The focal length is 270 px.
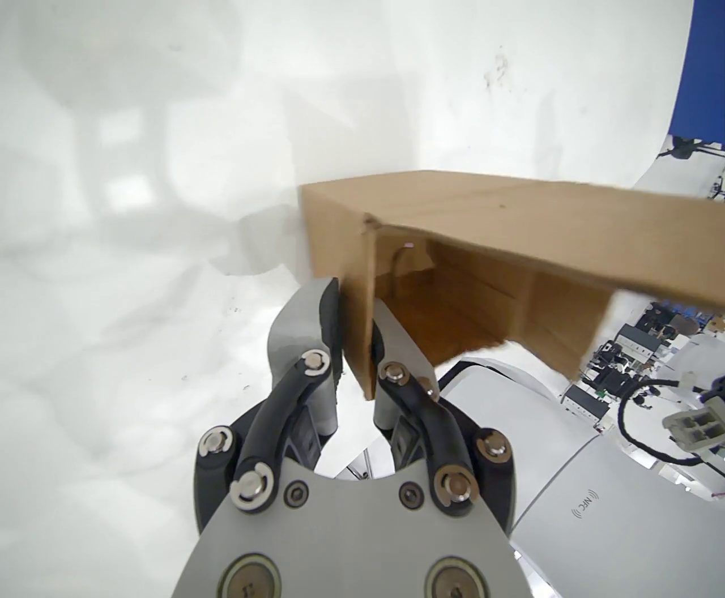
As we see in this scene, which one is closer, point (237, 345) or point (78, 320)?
point (78, 320)

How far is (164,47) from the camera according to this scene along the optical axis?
0.09m

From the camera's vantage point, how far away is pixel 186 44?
9.2 centimetres

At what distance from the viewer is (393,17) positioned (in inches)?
4.82

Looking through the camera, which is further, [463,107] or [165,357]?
[463,107]

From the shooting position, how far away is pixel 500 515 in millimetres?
57

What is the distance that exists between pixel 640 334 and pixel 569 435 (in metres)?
7.54

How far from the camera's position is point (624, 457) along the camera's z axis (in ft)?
1.11

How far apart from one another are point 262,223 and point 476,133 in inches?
6.33

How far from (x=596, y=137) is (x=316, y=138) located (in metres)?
0.33

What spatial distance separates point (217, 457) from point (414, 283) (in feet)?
0.50

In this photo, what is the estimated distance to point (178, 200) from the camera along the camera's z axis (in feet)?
0.38

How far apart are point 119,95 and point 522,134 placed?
259mm

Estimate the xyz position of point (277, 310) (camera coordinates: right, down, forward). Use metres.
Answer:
(-0.048, 0.003, 0.172)

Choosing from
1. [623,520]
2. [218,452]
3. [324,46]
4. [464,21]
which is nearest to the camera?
[218,452]

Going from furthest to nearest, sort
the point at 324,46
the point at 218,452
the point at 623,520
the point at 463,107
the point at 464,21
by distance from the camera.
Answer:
1. the point at 623,520
2. the point at 463,107
3. the point at 464,21
4. the point at 324,46
5. the point at 218,452

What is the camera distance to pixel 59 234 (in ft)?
0.33

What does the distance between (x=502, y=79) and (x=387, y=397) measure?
22.2 centimetres

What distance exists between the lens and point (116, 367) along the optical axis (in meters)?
0.14

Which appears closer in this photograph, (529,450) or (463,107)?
(463,107)

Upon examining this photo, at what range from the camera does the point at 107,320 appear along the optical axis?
124mm

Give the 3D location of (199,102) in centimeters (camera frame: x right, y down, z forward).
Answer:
(-6.2, -8.2, 10.4)

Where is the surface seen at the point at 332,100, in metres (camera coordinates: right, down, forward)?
(-0.010, -0.100, 0.129)
